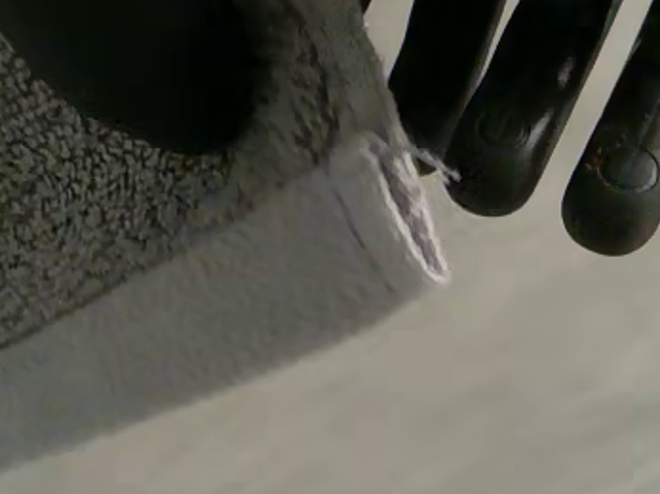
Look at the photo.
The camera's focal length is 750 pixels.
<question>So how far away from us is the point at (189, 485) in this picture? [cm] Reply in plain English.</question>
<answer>Measured from the camera, the point at (189, 485) is 59.3 centimeters away.</answer>
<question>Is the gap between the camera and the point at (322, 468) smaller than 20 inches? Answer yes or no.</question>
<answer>no</answer>
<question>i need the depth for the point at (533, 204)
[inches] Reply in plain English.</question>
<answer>From the viewpoint of this photo, the point at (533, 204) is 23.4 inches away.</answer>
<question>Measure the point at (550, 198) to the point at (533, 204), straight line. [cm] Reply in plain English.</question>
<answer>A string stretched from the point at (550, 198) to the point at (533, 204) would measure 1.5 centimeters.</answer>
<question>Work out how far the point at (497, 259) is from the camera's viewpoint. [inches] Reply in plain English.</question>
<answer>The distance from the camera to the point at (497, 259) is 23.4 inches.</answer>
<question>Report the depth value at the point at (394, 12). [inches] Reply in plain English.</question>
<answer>From the lens, the point at (394, 12) is about 22.2 inches away.</answer>
